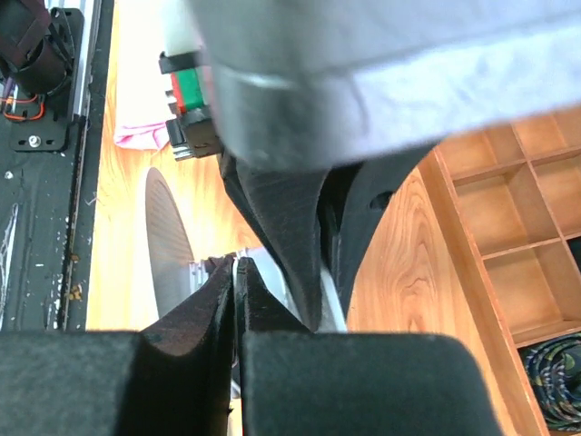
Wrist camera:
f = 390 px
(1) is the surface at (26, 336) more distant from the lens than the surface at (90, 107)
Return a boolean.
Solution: false
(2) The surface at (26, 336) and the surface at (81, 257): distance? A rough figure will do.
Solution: 18 inches
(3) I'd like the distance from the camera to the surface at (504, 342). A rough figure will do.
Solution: 15 inches
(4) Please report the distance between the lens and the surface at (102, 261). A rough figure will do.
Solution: 17 inches
